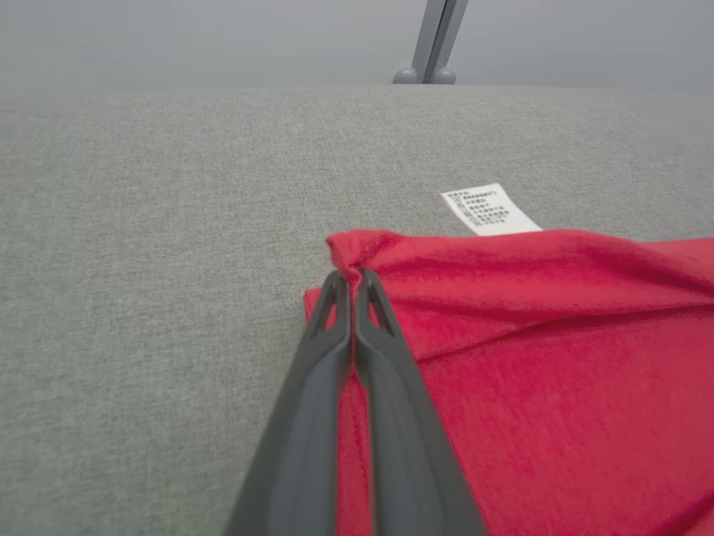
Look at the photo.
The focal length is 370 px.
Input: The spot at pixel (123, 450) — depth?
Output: 0.118 m.
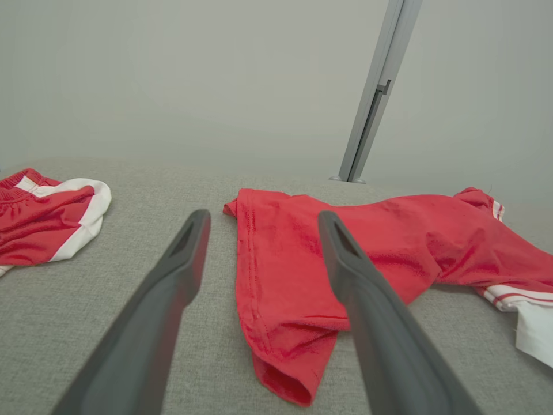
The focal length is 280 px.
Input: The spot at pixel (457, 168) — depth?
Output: 0.773 m.
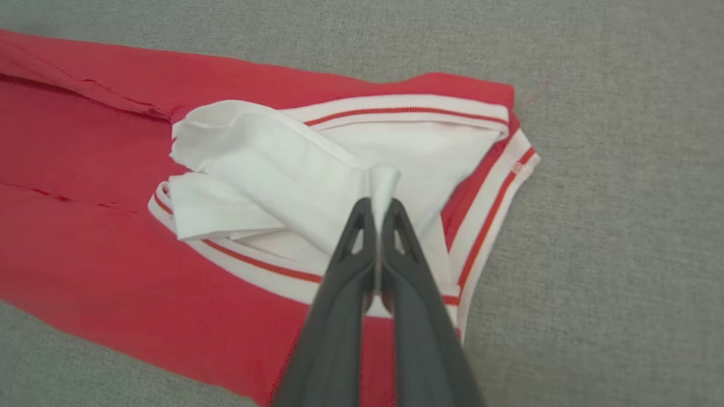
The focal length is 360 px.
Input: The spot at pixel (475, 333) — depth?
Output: 0.152 m.
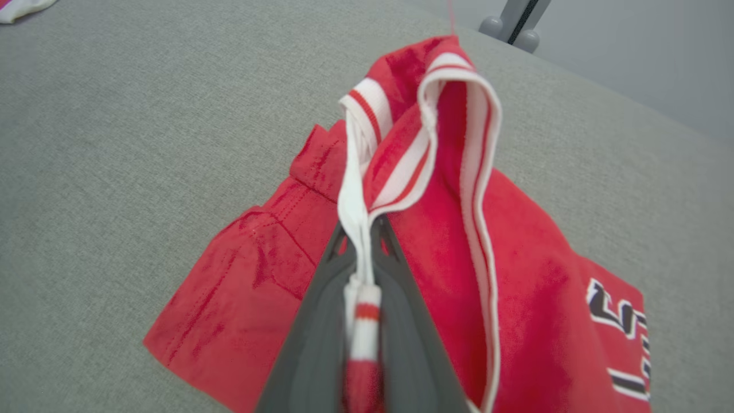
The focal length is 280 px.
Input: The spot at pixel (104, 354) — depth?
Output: 0.145 m.
